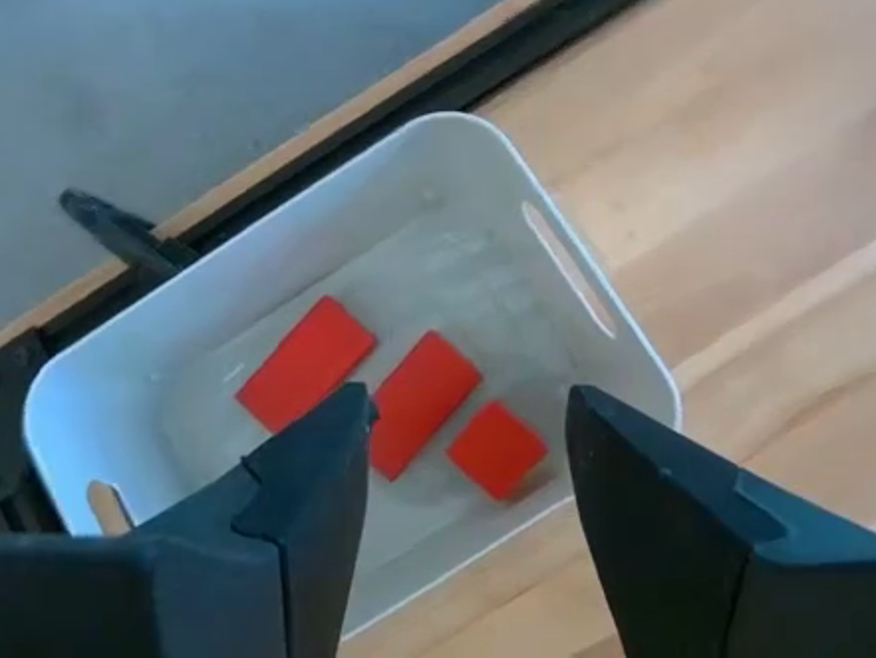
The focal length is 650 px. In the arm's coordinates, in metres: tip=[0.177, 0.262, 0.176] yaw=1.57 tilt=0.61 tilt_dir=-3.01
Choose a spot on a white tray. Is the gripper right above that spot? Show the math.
White tray: pixel (193, 378)
Going straight down, the gripper lands at: (474, 450)
Offset right in the picture ≈ -0.125 m
Offset up in the picture ≈ 0.033 m
Picture right, in the arm's axes = (cos(yaw), sin(yaw)) = (cos(1.57), sin(1.57)) = (0.001, 1.000)
Picture up, in the arm's axes = (-sin(yaw), cos(yaw)) = (-1.000, 0.001)
Move = offset right × picture right + offset up × picture up = -0.125 × (0.001, 1.000) + 0.033 × (-1.000, 0.001) = (-0.033, -0.125) m
Goal = tip + move = (0.177, 0.262) + (-0.033, -0.125) = (0.144, 0.137) m
Length of the move = √((-0.033)² + (-0.125)²) = 0.129 m
Lined up (within 0.02 m)? 0.129 ≥ 0.02, so no
